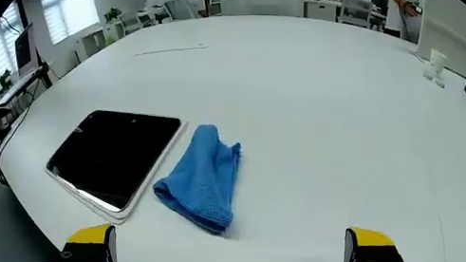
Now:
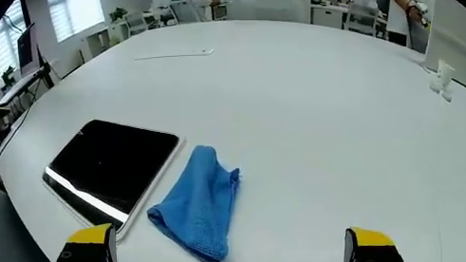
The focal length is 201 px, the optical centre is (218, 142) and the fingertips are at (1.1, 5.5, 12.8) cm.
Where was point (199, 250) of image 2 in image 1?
[204, 216]
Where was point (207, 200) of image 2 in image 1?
[210, 172]
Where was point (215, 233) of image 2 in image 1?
[220, 199]
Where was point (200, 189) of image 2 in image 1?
[204, 162]
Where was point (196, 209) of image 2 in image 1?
[201, 179]
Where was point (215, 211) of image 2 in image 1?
[219, 182]
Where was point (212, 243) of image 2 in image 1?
[217, 208]
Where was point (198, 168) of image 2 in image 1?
[201, 144]
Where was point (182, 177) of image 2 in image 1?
[187, 153]
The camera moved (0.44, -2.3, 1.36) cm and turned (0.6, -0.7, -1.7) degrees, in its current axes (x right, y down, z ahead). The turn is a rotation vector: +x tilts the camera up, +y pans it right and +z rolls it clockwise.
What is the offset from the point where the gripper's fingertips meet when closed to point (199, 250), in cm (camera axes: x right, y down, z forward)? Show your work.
In image 1: (204, 216)
Lens distortion: too large to triangulate
Estimated depth: about 14.0 cm
Right of the camera: about -1.5 cm
Down from the camera: about 8.4 cm
Offset = (right, down, depth) - fingertips = (-1.5, 8.4, 14.0) - (1.1, 5.5, 12.8) = (-2.6, 2.9, 1.2) cm
Between the fingers? no
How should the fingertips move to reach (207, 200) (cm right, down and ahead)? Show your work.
In image 1: (210, 172)
Lens distortion: too large to triangulate
Estimated depth: about 17.8 cm
Right of the camera: about -1.0 cm
Down from the camera: about 5.4 cm
Offset = (right, down, depth) - fingertips = (-1.0, 5.4, 17.8) - (1.1, 5.5, 12.8) = (-2.1, -0.1, 5.0) cm
Between the fingers? no
